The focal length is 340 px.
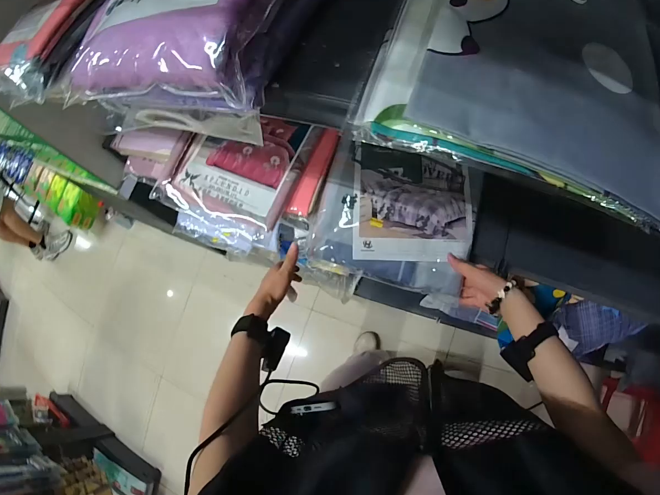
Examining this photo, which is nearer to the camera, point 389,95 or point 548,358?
point 389,95

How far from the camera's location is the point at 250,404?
1.215ft

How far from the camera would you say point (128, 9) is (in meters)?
0.237

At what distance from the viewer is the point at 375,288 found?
117.3cm

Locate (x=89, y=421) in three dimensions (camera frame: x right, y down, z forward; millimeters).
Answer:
(-1081, 781, 1094)

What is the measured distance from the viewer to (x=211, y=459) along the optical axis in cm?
26.9

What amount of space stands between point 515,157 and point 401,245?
336mm

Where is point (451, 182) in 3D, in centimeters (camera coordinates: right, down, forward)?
(21.0, -11.1, 55.5)

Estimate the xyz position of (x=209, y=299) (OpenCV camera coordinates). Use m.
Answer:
(-0.502, 0.215, 1.347)

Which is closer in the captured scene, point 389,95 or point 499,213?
point 389,95

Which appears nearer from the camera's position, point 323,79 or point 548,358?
point 323,79

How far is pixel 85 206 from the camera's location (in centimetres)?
125.3

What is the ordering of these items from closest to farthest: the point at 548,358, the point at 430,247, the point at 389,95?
the point at 389,95
the point at 548,358
the point at 430,247

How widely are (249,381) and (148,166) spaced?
0.567 m

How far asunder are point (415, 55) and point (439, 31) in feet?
0.117

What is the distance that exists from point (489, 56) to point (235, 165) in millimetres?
460

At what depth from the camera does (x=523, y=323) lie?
396mm

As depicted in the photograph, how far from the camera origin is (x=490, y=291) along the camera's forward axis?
0.457 meters

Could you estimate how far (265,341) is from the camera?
47.5cm

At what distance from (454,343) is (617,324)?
2.283 ft

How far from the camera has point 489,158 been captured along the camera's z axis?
0.764 feet

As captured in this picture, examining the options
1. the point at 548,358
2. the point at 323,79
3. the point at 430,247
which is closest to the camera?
the point at 323,79

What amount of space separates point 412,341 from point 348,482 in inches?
42.31
